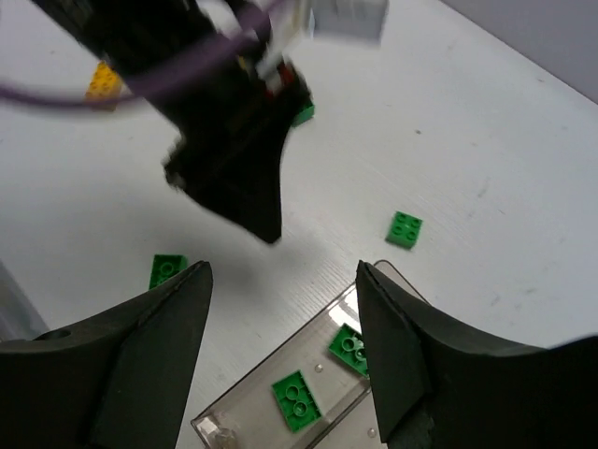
Is the end effector positioned to the right of the green brick located at (x=346, y=346)? (yes/no)
no
Is the green lego located at (x=293, y=397) located at a straight-line distance of at most 20 centimeters from the gripper's fingertips? (yes/no)
no
